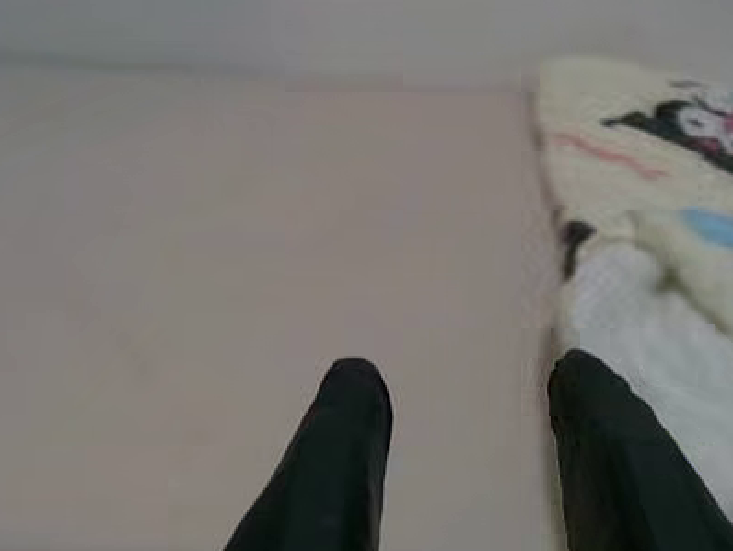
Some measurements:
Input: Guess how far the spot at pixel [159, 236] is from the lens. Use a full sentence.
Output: The distance from the camera to the spot at pixel [159, 236] is 842 mm.
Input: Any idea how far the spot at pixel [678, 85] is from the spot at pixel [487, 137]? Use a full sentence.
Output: The estimated distance from the spot at pixel [487, 137] to the spot at pixel [678, 85] is 290 mm.
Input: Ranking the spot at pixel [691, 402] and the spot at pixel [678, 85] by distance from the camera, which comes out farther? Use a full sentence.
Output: Of the spot at pixel [691, 402] and the spot at pixel [678, 85], the one sitting further away is the spot at pixel [678, 85].
